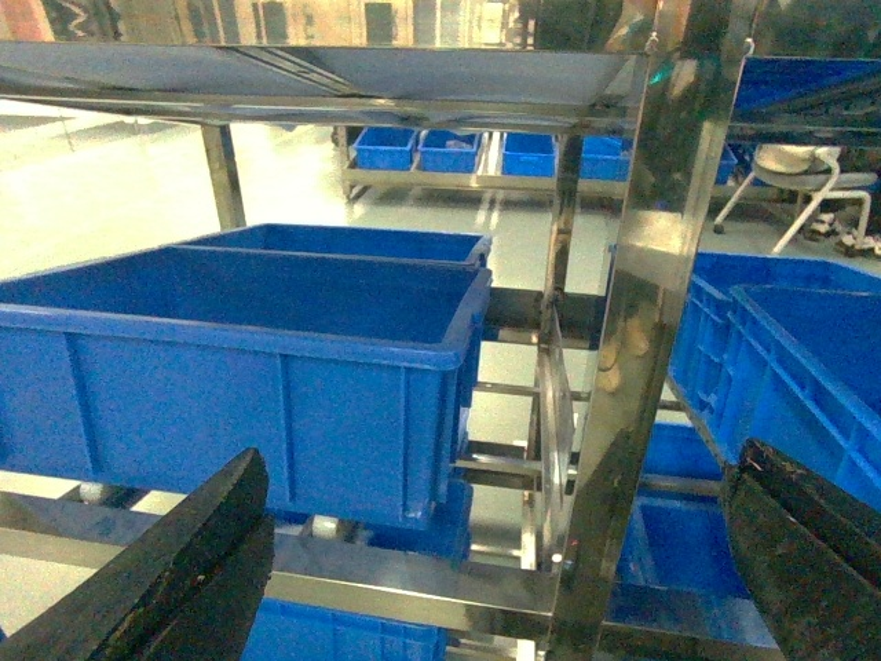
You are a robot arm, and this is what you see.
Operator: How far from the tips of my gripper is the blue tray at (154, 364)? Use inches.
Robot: It measures 17.0 in.
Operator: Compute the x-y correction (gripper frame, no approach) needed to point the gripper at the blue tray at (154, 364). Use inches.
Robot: It's 9.8 in to the left and 6.9 in down in the gripper's frame.
